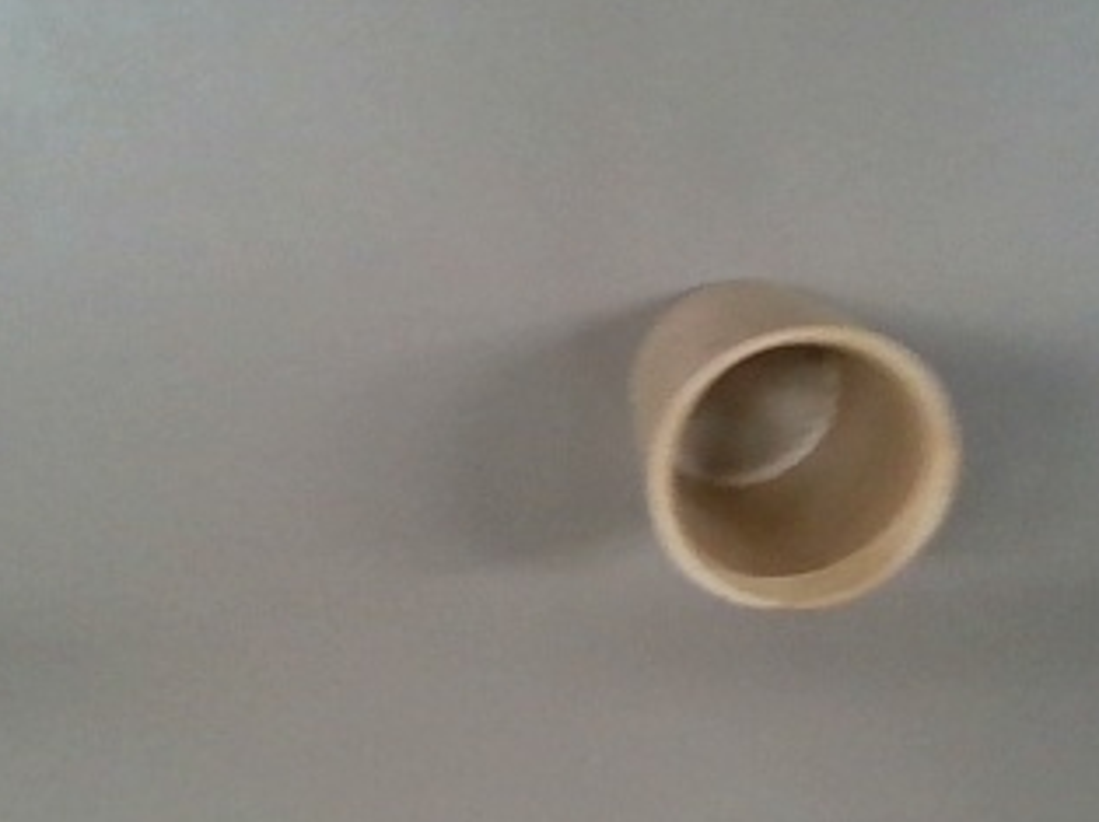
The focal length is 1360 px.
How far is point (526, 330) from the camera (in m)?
0.486
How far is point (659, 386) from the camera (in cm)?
43.6
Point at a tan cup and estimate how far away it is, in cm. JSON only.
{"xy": [799, 435], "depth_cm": 48.9}
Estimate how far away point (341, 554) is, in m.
0.511
